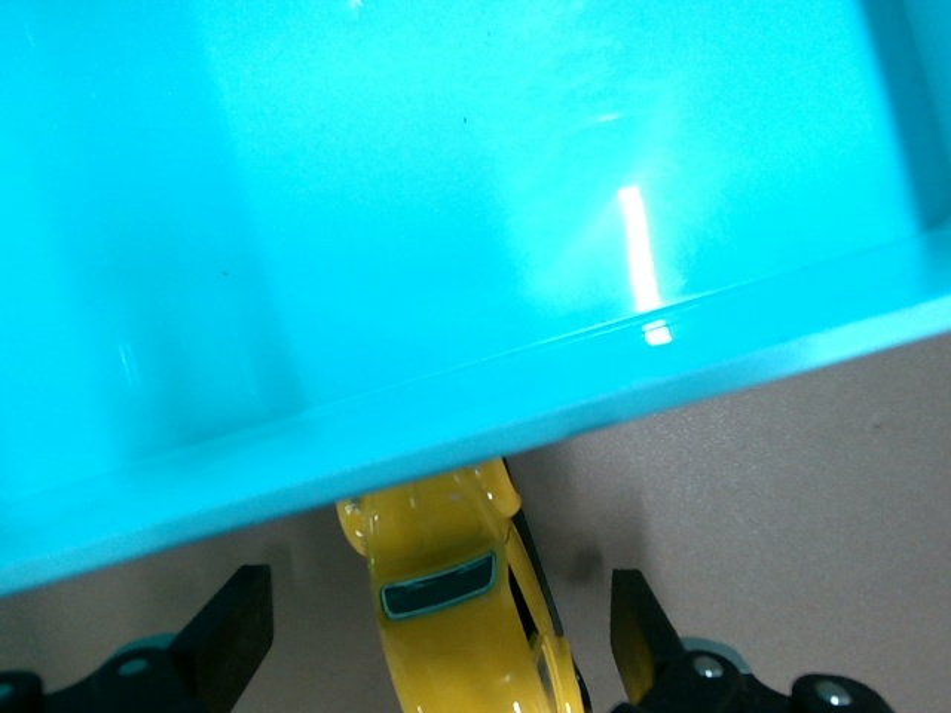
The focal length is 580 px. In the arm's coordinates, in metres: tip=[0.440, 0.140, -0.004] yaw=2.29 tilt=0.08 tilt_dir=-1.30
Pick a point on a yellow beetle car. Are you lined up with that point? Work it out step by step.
Yellow beetle car: pixel (470, 627)
Where the gripper would land: (443, 580)
Gap right in the picture ≈ 0.010 m
Gap up in the picture ≈ 0.006 m, ignoring height (the point only appears below the landing spot because of the viewpoint)
Picture right, in the arm's axes = (cos(yaw), sin(yaw)) = (cos(2.29), sin(2.29)) = (-0.659, 0.752)
Picture up, in the arm's axes = (-sin(yaw), cos(yaw)) = (-0.752, -0.659)
Move = gap right * picture right + gap up * picture up = 0.010 * (-0.659, 0.752) + 0.006 * (-0.752, -0.659) = (-0.011, 0.004) m
Target = tip + move = (0.440, 0.140) + (-0.011, 0.004) = (0.429, 0.144) m
Distance to move = sqrt((-0.011)^2 + 0.004^2) = 0.012 m
Lined up (within 0.02 m)? 0.012 < 0.02, so yes
